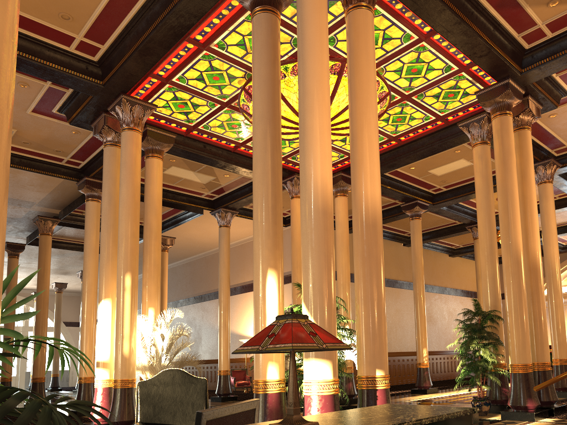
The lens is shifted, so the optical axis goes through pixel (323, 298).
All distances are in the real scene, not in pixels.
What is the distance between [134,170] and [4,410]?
833cm

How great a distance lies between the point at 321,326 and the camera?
15.6 ft

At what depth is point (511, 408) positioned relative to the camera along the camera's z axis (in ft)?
27.6

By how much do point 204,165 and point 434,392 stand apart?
9.16 m

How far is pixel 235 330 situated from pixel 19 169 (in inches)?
414

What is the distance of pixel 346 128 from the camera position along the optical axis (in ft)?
31.3

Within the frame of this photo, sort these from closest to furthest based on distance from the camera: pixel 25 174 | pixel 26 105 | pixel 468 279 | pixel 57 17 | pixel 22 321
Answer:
pixel 57 17
pixel 26 105
pixel 25 174
pixel 468 279
pixel 22 321

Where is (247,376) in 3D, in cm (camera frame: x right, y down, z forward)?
(-265, 287, 1762)

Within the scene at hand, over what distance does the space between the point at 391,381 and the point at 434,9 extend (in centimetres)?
1465

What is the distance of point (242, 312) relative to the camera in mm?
20020

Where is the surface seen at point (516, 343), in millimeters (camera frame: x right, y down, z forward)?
(3307, 762, 8116)

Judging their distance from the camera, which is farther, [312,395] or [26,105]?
[26,105]

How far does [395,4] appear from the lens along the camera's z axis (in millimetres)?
6966

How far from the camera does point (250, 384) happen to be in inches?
681

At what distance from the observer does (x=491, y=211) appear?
31.5 ft

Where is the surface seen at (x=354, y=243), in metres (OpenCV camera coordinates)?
(0.37, -0.63, 5.60)

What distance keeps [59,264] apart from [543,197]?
71.9 feet

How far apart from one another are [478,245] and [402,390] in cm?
607

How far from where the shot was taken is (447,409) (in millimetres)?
2221

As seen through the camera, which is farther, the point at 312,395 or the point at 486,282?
the point at 486,282

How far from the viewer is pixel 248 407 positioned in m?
2.52

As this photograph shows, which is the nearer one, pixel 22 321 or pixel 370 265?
pixel 370 265

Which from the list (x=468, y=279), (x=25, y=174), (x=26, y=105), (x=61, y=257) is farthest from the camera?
(x=468, y=279)
